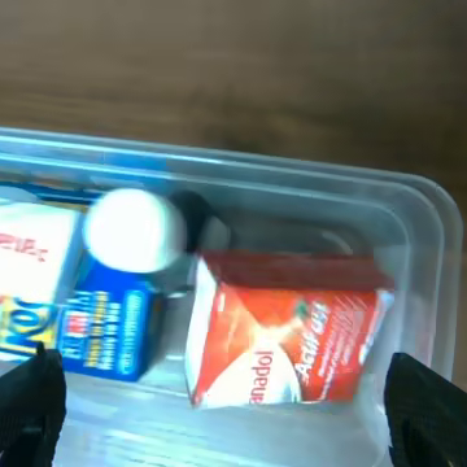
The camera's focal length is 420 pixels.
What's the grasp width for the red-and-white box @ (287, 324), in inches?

approximately 3.3 inches

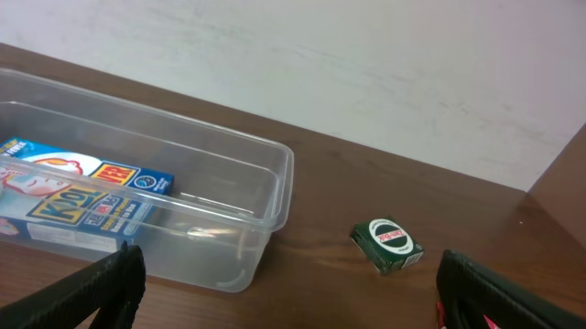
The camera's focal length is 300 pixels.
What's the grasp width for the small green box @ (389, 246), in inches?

approximately 2.6 inches

